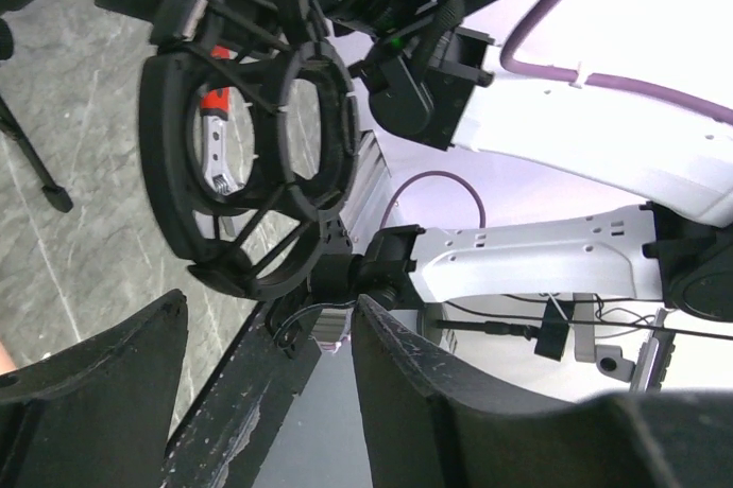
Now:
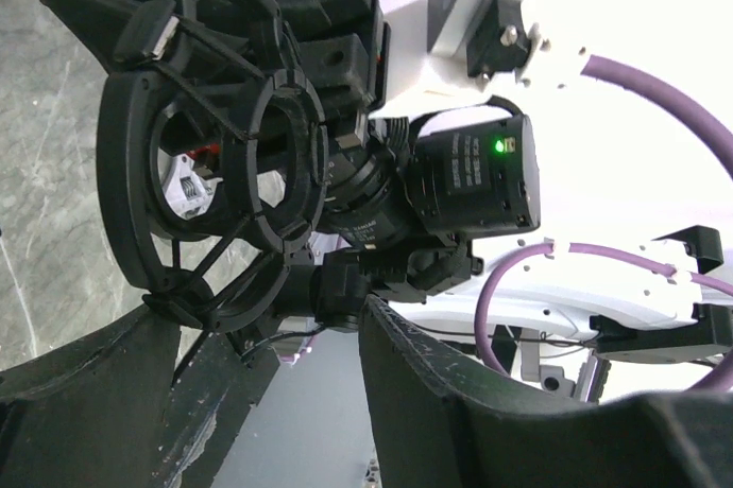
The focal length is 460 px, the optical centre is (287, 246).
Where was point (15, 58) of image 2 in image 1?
[45, 74]
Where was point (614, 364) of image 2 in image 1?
[679, 344]
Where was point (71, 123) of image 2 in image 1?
[103, 132]
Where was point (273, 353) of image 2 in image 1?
[314, 343]
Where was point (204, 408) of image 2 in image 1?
[247, 401]
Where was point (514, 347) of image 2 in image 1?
[566, 328]
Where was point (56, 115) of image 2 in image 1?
[88, 125]
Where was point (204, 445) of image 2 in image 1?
[249, 436]
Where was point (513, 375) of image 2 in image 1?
[566, 355]
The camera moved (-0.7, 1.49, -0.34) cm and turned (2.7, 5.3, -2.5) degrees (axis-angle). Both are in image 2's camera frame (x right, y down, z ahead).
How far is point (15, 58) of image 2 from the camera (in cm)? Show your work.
In image 1: (45, 74)
Lens distortion: small
Without the rotation = (45, 74) rotated by (-2.7, -5.3, 2.5) degrees = (0, 78)
Shift in y = 78 - 58 = 20 px
Pixels from centre = 78 - 246 = -168 px
Depth = (focal length * move down - pixels from centre * move ahead) / shift = (460 * 1.49 - (-168) * (-0.34)) / 20 = (685.4 - 57.12) / 20 = 628.28 / 20 = 31.4 cm
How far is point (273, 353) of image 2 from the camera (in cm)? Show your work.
In image 1: (314, 343)
Lens distortion: small
Without the rotation = (314, 343) rotated by (-2.7, -5.3, 2.5) degrees = (267, 366)
Shift in y = 366 - 353 = 13 px
Pixels from centre = 366 - 246 = 120 px
Depth = (focal length * move down - pixels from centre * move ahead) / shift = (460 * 1.49 - 120 * (-0.34)) / 13 = (685.4 - (-40.8)) / 13 = 726.2 / 13 = 55.9 cm
